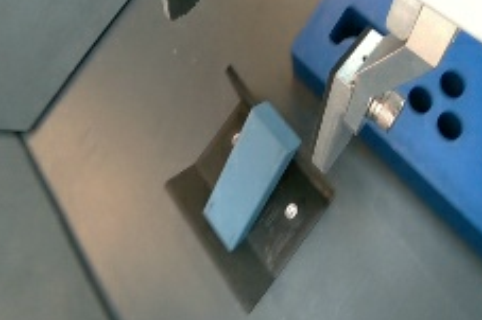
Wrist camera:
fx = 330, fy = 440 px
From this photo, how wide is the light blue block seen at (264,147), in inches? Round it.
2 inches
